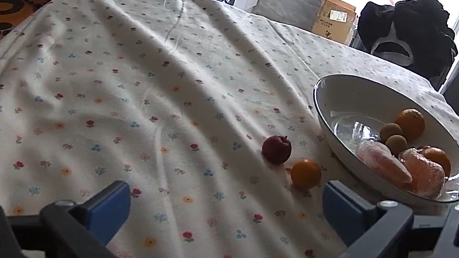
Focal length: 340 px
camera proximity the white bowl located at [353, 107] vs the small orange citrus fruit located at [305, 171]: the small orange citrus fruit
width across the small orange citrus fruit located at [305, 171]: 26 millimeters
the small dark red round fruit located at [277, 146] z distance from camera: 287 millimeters
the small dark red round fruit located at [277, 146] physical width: 26 millimeters
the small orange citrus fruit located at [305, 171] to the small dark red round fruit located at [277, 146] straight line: 33 millimeters
